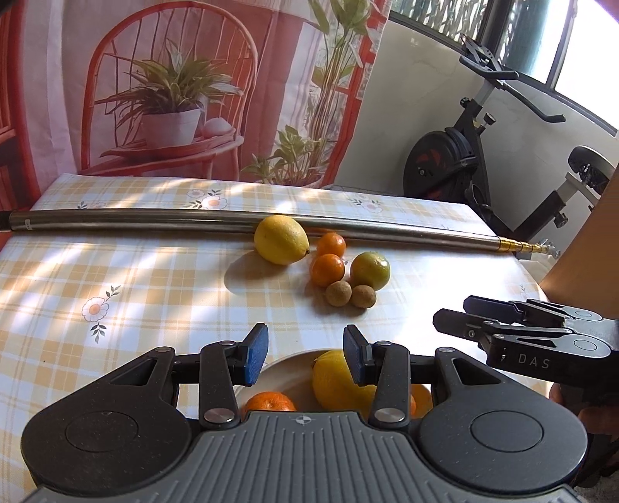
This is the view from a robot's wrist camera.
Operator: Which is the smaller physical object here, the yellow-green round fruit at pixel (x=280, y=240) or the small brown fruit at pixel (x=338, y=292)?
Robot: The small brown fruit.
Operator: With the gripper fingers opening to 8 centimeters, is the orange at pixel (x=327, y=269) narrow enough to fit between them?
Robot: Yes.
Operator: Please state how far the orange at pixel (x=327, y=269) has to travel left/right, up/down and forward/back, in directions relative to the camera, to get to the small brown fruit at pixel (x=338, y=292). Report lengths in centimeters.
Robot: 1.0 centimeters to the right; 2.4 centimeters down; 1.4 centimeters back.
Operator: i want the yellow-green round fruit at pixel (x=280, y=240) where the small brown fruit at pixel (x=338, y=292) is. how far left/right, up/down and forward/back in camera terms? Report lengths in centimeters.
Robot: 6.2 centimeters to the right; 5.6 centimeters down; 0.8 centimeters back.
